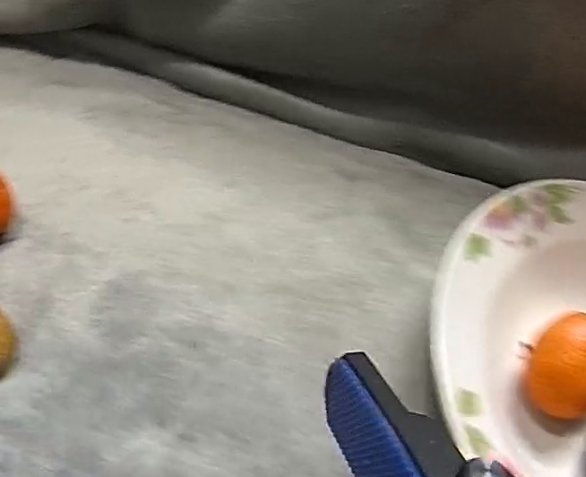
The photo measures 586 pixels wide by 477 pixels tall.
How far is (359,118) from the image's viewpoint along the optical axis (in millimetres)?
294

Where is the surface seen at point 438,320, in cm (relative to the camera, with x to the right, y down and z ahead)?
(5.0, 2.7, 18.2)

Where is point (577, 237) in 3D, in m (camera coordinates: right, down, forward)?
(0.134, 0.001, 0.232)

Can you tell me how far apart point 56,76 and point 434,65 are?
22.7 centimetres

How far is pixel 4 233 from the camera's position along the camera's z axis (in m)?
0.228

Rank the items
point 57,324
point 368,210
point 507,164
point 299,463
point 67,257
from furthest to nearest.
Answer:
1. point 507,164
2. point 368,210
3. point 67,257
4. point 57,324
5. point 299,463

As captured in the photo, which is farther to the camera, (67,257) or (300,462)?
(67,257)

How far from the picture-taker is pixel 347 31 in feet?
0.842

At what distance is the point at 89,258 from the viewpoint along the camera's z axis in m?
0.223

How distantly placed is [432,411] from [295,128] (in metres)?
0.167

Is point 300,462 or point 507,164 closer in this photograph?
point 300,462

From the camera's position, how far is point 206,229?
24.1 centimetres

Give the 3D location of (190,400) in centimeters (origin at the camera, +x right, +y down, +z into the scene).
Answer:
(-3.4, 5.7, 18.6)

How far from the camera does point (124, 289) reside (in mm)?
215

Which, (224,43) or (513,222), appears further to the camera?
(224,43)

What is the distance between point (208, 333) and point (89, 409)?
0.174 feet

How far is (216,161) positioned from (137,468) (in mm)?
156

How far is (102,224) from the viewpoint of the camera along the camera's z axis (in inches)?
9.34

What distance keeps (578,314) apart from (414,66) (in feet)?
0.456

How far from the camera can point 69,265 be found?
220 mm

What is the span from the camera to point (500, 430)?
0.564 ft

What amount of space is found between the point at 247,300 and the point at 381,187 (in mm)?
93

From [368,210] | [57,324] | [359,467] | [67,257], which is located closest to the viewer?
[359,467]
